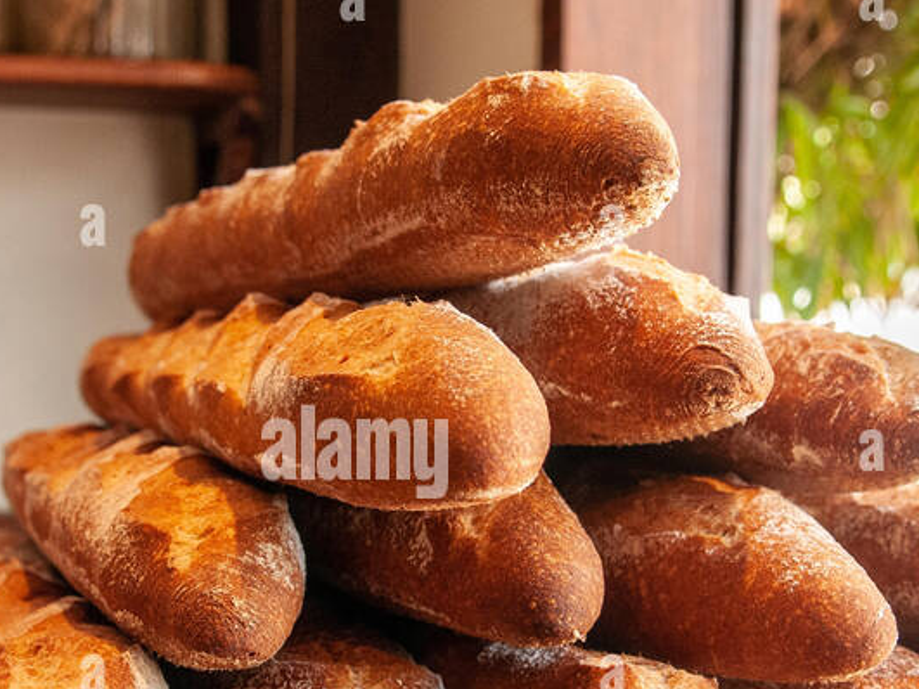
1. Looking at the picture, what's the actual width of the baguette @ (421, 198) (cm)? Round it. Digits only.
8
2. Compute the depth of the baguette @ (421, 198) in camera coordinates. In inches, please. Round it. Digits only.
39
